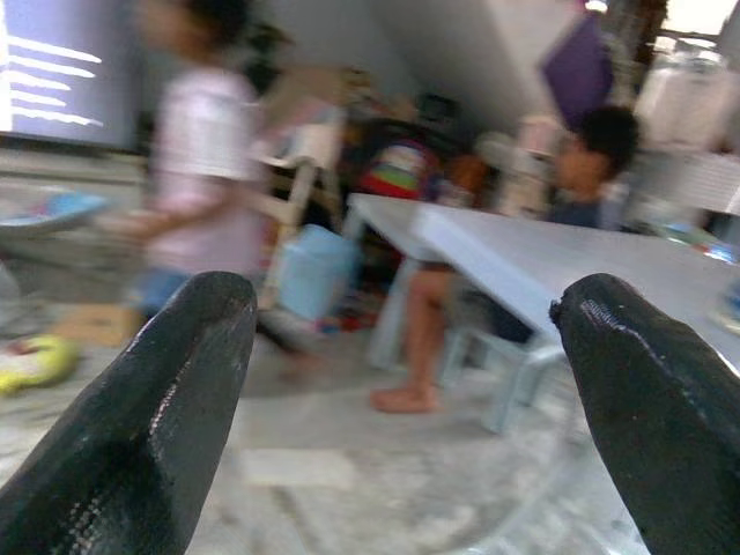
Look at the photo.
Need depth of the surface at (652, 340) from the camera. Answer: 7.5 cm.
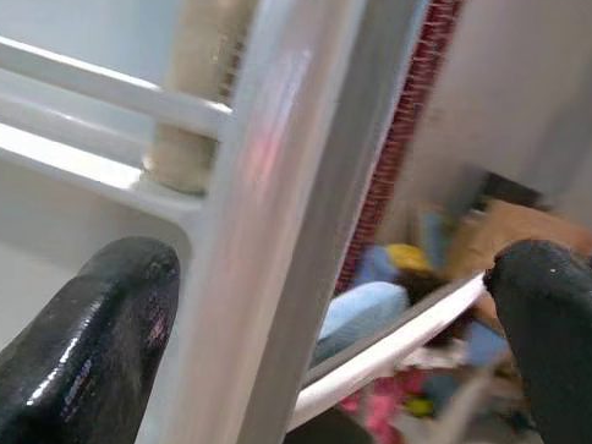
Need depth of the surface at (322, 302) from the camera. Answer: 26.0 cm.
